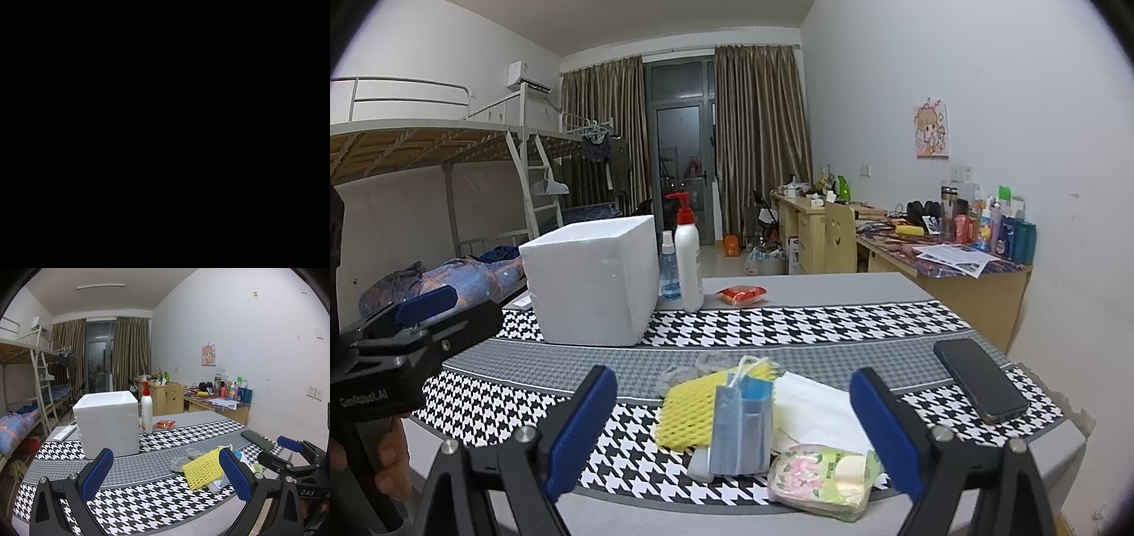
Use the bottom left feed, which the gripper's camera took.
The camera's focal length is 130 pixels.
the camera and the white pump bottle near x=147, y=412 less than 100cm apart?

Yes

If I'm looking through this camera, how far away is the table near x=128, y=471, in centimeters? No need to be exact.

Approx. 29cm

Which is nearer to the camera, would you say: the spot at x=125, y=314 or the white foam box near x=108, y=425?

The white foam box near x=108, y=425

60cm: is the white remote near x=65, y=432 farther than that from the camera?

No

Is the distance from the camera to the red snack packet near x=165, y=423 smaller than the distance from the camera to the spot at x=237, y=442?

No

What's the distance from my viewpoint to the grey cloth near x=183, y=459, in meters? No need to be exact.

Approx. 0.31m

